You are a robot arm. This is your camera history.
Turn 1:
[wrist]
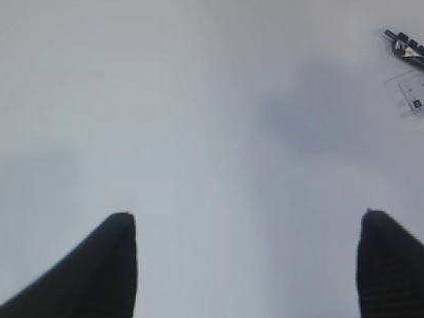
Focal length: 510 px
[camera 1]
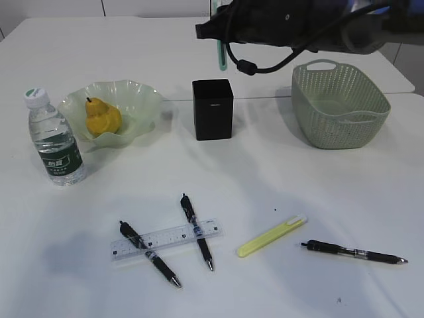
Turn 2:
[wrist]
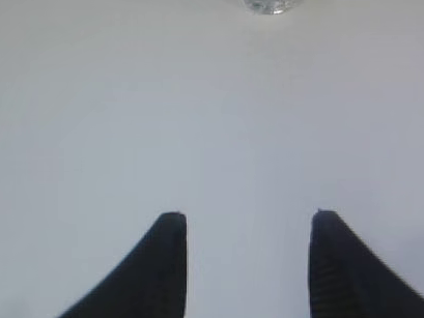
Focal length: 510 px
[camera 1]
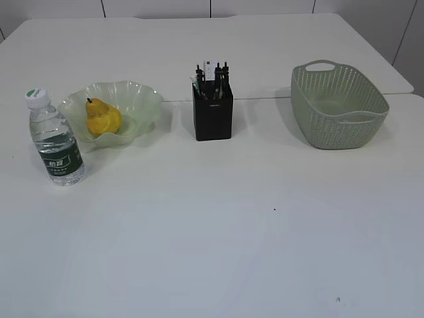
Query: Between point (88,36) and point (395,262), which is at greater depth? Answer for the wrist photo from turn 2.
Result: point (88,36)
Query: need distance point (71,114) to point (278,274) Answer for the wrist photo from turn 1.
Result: about 17.8 centimetres
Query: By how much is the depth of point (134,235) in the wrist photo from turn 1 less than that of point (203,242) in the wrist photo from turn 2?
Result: 23.1 centimetres
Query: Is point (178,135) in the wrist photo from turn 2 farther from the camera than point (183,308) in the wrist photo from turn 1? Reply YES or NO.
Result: YES
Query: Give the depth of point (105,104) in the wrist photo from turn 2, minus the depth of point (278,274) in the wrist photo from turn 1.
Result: 8.0 centimetres
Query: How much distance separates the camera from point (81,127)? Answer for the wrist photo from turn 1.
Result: about 35.8 centimetres
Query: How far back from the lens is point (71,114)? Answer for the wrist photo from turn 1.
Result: about 36.0 centimetres
